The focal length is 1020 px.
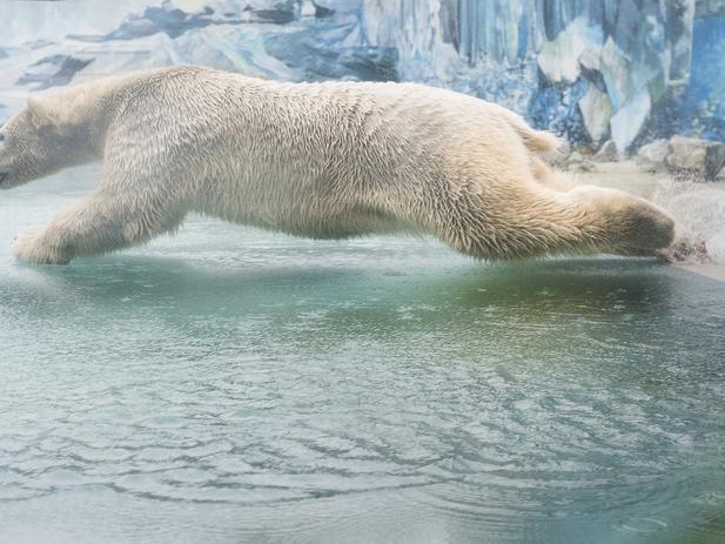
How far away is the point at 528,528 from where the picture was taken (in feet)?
4.72

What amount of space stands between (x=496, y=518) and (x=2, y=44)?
14.9m

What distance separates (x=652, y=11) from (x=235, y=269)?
3804 millimetres

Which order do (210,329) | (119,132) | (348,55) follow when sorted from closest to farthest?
(210,329) < (119,132) < (348,55)

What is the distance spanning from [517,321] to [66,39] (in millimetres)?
13417

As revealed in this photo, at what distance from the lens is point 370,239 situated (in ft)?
16.8

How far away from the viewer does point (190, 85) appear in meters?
4.05

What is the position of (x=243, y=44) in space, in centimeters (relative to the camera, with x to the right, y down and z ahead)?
(-169, -325, 1442)

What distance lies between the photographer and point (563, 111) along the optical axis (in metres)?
8.20

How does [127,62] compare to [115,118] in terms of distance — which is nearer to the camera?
[115,118]

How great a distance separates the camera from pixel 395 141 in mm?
3560

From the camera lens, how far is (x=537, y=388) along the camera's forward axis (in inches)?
85.6

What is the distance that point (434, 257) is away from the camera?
170 inches

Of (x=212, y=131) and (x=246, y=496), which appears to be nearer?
(x=246, y=496)

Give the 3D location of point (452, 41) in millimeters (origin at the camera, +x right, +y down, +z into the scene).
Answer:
(983, -2508, 11137)

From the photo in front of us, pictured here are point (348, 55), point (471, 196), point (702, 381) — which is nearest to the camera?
point (702, 381)

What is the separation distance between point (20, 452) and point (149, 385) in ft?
1.58

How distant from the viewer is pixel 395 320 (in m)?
2.97

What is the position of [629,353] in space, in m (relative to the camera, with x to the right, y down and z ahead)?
(0.64, 0.19, 2.51)

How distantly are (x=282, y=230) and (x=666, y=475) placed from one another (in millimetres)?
2555

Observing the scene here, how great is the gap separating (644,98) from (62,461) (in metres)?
5.68

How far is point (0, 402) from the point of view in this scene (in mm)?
2092
